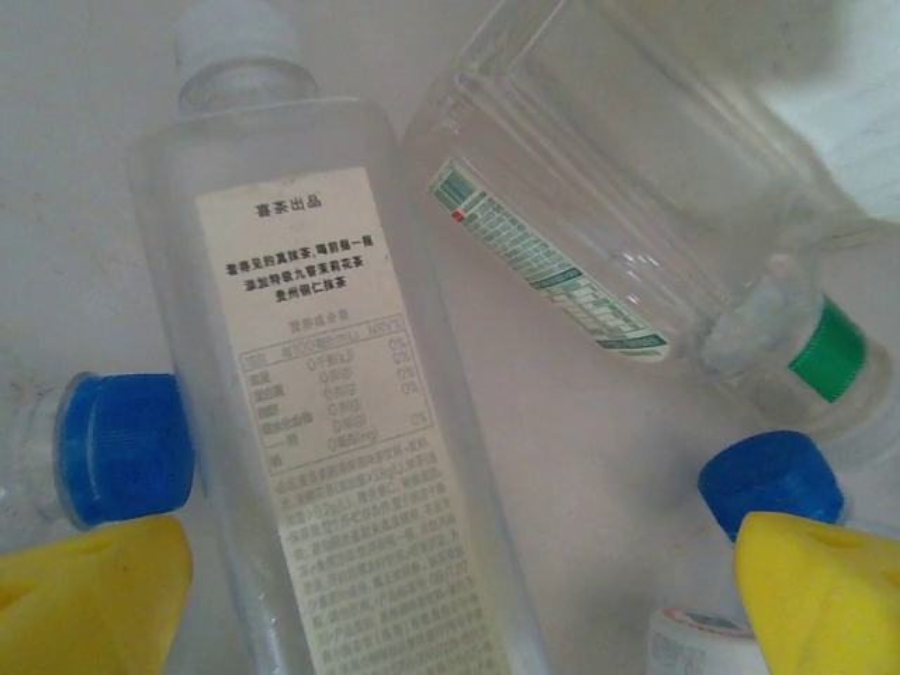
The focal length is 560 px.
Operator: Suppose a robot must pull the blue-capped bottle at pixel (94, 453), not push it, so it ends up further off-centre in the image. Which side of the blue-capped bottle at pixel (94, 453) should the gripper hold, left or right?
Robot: left
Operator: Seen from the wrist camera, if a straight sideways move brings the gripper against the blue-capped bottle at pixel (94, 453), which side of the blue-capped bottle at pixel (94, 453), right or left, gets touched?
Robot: right
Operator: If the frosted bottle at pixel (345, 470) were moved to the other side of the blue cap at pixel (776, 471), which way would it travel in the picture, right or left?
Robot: right
